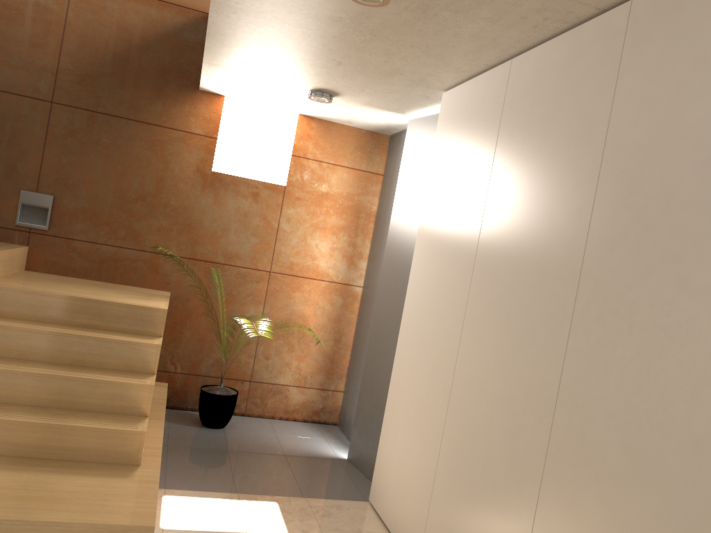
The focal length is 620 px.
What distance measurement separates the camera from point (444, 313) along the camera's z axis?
312 centimetres

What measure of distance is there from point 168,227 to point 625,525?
12.9 ft

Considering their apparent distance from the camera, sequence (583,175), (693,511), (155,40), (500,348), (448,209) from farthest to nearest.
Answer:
(155,40) → (448,209) → (500,348) → (583,175) → (693,511)

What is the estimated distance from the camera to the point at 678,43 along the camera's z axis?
1868 mm

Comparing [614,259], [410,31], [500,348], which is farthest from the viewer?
[410,31]

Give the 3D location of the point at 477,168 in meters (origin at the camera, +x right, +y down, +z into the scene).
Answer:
(0.60, -0.48, 3.04)

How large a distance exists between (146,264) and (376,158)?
2068 mm

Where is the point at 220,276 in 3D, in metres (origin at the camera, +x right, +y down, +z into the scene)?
(-1.06, 0.08, 4.84)

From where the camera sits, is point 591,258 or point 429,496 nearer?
point 591,258

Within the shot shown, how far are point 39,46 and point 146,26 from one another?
770 millimetres

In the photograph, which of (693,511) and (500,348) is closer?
(693,511)

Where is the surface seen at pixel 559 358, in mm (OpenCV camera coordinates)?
(717, 324, 2167)

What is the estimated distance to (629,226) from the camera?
1938 mm

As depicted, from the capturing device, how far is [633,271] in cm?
189

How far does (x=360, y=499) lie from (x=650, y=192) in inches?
105

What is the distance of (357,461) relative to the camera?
4.34 m

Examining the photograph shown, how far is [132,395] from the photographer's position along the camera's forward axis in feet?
11.1

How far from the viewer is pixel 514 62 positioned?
9.36 ft

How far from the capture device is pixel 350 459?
4436 mm

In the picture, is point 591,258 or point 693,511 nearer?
point 693,511

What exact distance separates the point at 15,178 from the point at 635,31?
4.20m

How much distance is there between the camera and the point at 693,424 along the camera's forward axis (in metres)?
1.59

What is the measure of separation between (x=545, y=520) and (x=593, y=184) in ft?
3.82
